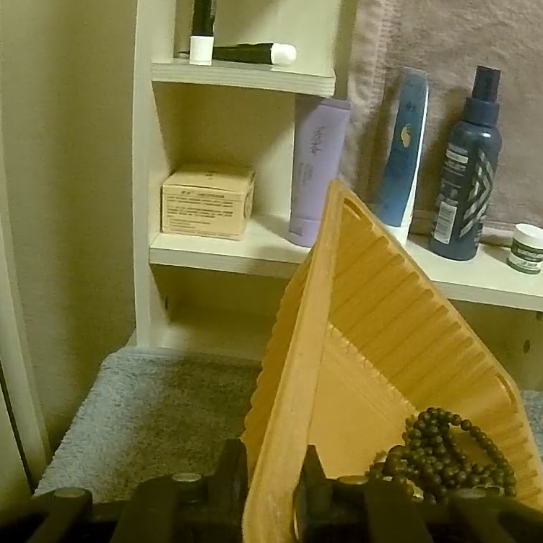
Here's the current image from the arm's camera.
(1) Based on this photo, what's the distance between the box at (205, 200) and the orange ribbed tray at (369, 346)?
Solution: Approximately 160 mm
(2) Tell me how wide the box at (205, 200) is.
Solution: Approximately 67 mm
(3) What distance separates the orange ribbed tray at (369, 346) from the camera?
Solution: Approximately 338 mm
